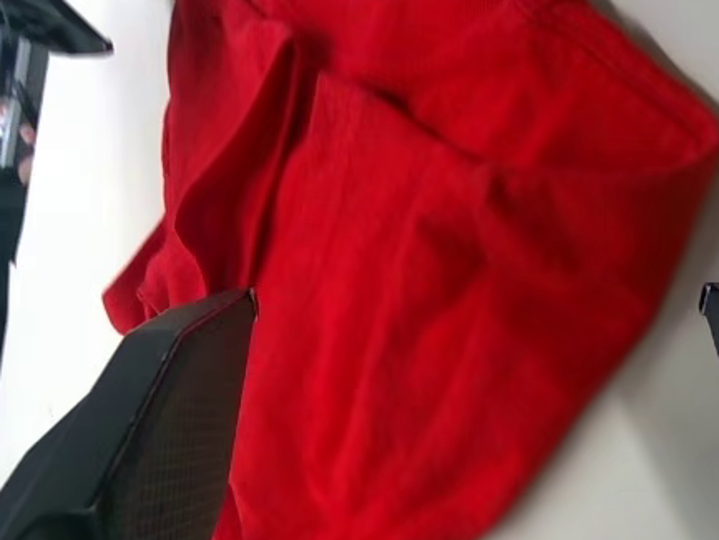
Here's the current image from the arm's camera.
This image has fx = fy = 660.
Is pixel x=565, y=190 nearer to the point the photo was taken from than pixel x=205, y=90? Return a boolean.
true
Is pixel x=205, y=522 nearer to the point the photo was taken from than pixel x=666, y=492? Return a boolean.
true
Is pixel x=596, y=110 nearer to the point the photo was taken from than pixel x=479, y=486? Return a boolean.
true
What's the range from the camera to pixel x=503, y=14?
~0.13 m
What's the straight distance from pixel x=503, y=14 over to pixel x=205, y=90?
~0.18 m
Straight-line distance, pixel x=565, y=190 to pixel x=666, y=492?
~0.05 m
